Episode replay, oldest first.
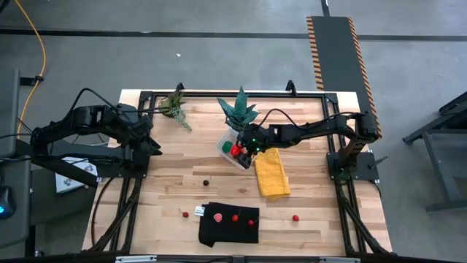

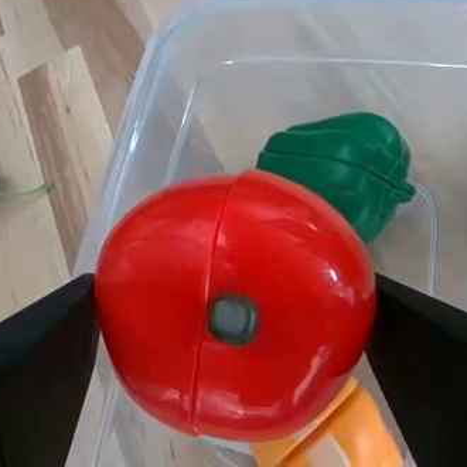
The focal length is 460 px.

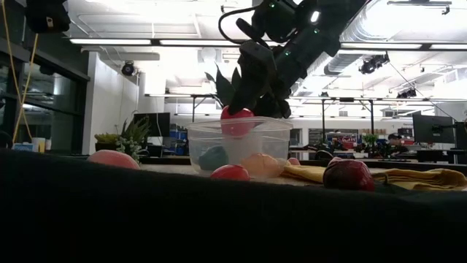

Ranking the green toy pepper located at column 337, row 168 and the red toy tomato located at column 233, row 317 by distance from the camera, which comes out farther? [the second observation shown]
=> green toy pepper
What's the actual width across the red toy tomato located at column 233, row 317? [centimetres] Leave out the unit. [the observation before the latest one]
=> 5
